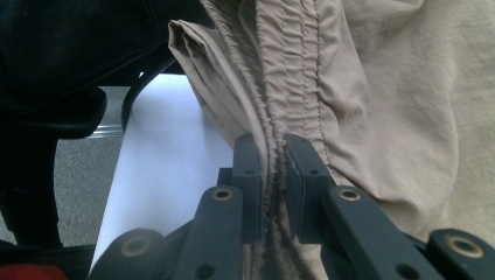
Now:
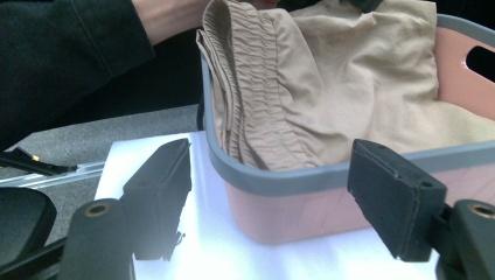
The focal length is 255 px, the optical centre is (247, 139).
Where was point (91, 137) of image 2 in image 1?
hidden
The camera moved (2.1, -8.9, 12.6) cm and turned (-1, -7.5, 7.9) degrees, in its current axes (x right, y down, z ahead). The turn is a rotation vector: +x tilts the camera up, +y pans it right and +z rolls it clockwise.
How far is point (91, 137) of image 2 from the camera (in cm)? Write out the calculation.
Same point in image 1: hidden, so can't triangulate
Estimated depth ≈ 129.2 cm
